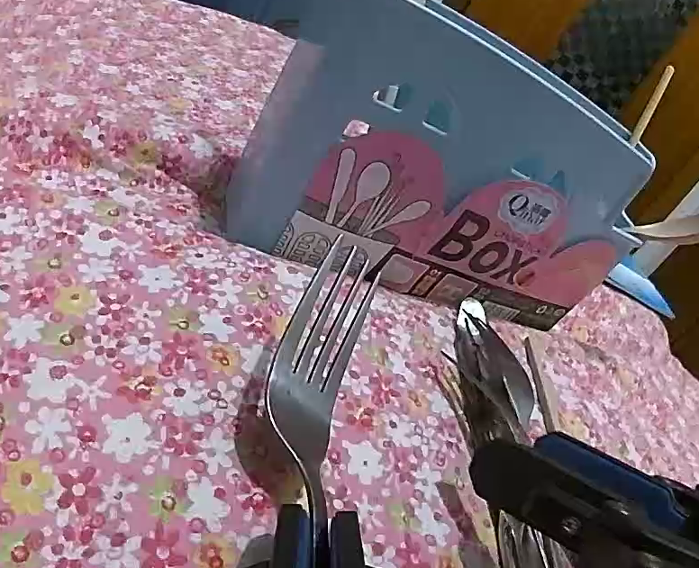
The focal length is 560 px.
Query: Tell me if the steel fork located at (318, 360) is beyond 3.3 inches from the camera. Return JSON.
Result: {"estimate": true}
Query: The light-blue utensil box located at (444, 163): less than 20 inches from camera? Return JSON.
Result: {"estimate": true}
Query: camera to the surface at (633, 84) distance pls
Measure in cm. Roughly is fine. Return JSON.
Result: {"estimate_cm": 132}
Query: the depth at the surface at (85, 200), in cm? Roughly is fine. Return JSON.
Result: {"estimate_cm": 18}
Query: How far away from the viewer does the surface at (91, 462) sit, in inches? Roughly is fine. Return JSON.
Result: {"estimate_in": 5}
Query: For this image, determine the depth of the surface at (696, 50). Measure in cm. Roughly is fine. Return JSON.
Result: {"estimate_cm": 121}
